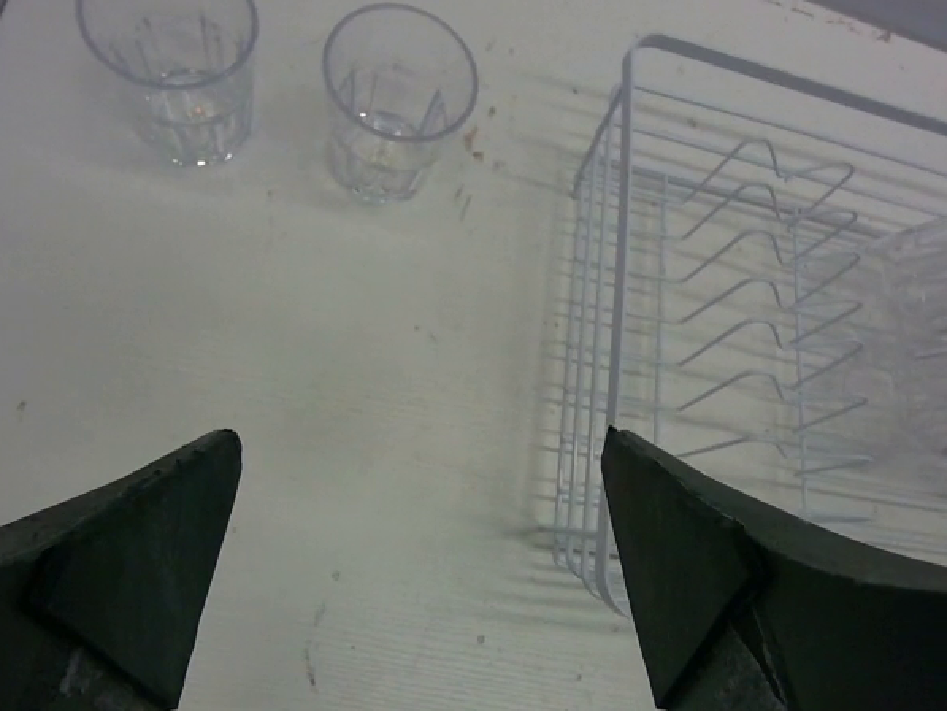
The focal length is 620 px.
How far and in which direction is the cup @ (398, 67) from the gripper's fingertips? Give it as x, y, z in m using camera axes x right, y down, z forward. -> -0.023, -0.210, 0.225
